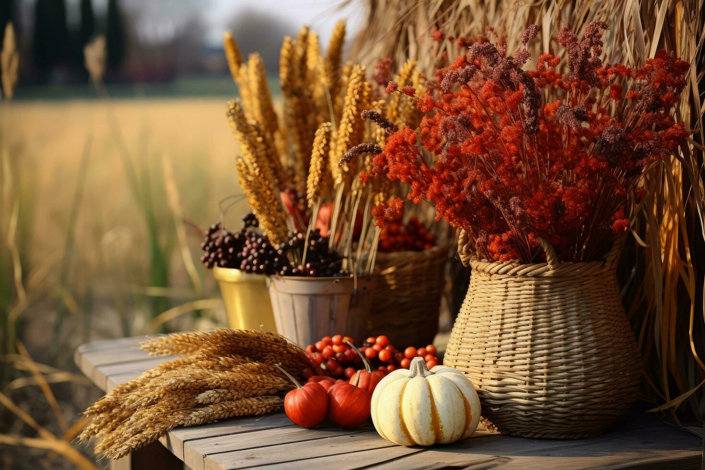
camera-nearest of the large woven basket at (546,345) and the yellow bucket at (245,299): The large woven basket
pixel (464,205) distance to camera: 108.0 cm
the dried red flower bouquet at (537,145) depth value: 104.5 cm
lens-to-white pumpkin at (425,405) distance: 104.8 cm
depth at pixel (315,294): 132.1 cm
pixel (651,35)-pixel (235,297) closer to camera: Pixel (651,35)
